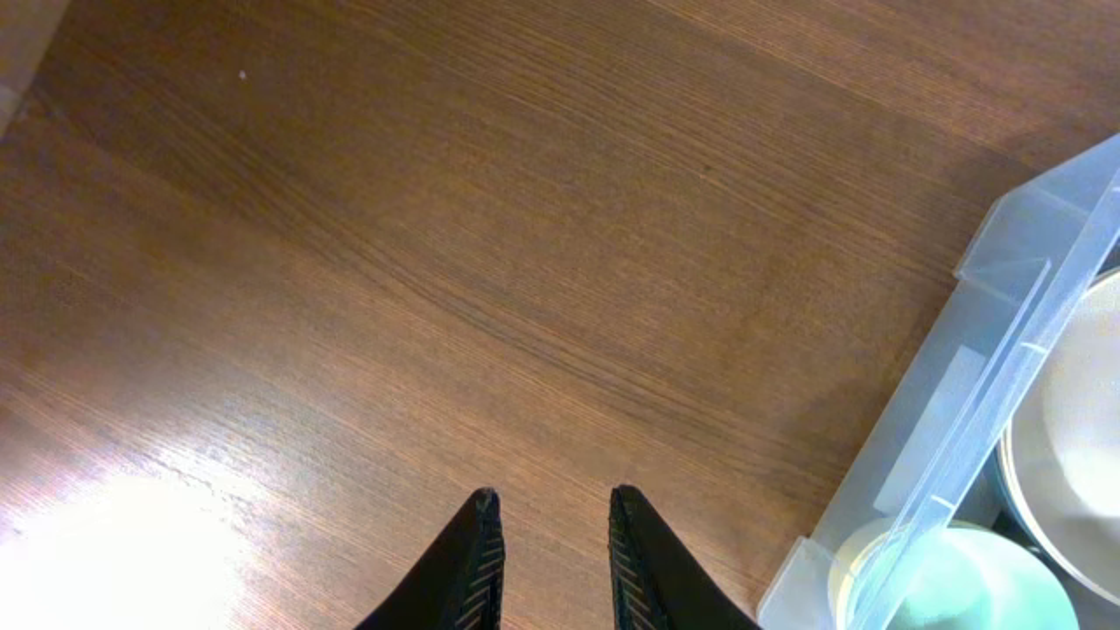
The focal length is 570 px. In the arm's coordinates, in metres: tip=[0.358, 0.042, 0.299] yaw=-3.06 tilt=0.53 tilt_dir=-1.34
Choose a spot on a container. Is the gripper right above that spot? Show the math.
Container: pixel (1012, 340)
Going straight down, the gripper lands at: (597, 394)
Gap right in the image ≈ 0.201 m
Gap up in the image ≈ 0.037 m
Image right, in the arm's axes = (cos(yaw), sin(yaw)) = (cos(-3.06), sin(-3.06)) = (-0.997, -0.082)
Image up, in the arm's axes = (-sin(yaw), cos(yaw)) = (0.082, -0.997)
Move = gap right × image right + gap up × image up = 0.201 × (-0.997, -0.082) + 0.037 × (0.082, -0.997) = (-0.197, -0.053) m
Goal = tip + move = (0.358, 0.042) + (-0.197, -0.053) = (0.161, -0.011) m
Length of the move = √((-0.197)² + (-0.053)²) = 0.204 m
Lined up (within 0.02 m)? 0.204 ≥ 0.02, so no
